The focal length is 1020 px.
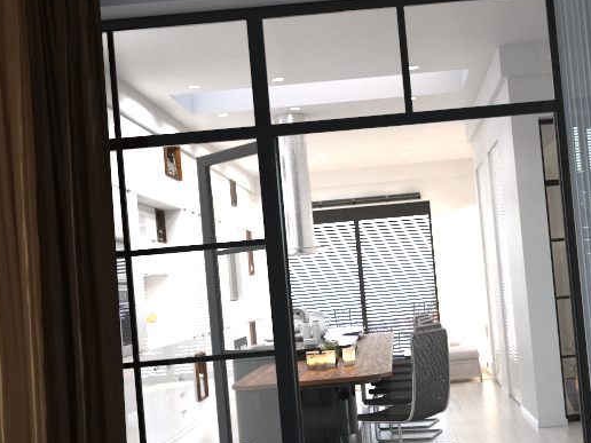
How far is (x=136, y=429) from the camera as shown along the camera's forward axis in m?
4.74

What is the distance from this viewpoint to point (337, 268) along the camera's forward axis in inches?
693

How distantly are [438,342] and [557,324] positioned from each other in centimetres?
216

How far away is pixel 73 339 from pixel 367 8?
6.50 feet

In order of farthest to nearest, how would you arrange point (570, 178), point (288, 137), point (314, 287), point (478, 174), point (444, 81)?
point (314, 287)
point (478, 174)
point (288, 137)
point (444, 81)
point (570, 178)

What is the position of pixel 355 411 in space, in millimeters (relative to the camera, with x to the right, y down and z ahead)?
(504, 1598, 8484)

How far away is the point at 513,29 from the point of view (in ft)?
15.3

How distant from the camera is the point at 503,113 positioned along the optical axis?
183 inches

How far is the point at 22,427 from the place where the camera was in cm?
447

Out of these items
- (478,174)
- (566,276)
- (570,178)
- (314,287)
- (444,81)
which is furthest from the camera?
(314,287)

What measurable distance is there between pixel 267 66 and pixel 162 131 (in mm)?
571

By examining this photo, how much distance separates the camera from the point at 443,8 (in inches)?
185

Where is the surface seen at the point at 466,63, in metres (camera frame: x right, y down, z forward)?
(0.79, -0.73, 4.68)

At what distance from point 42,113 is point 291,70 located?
3.67ft

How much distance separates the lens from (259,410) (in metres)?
4.68

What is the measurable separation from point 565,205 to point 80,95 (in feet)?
7.26

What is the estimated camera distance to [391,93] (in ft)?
15.4

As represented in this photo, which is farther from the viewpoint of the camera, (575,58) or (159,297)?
(159,297)

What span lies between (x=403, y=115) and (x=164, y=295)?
1.39 metres

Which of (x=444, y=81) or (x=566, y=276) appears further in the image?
(x=566, y=276)

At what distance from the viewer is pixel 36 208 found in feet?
14.9

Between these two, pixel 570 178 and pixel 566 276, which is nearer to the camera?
pixel 570 178

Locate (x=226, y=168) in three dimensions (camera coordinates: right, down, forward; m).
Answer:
(-0.32, -0.24, 4.76)
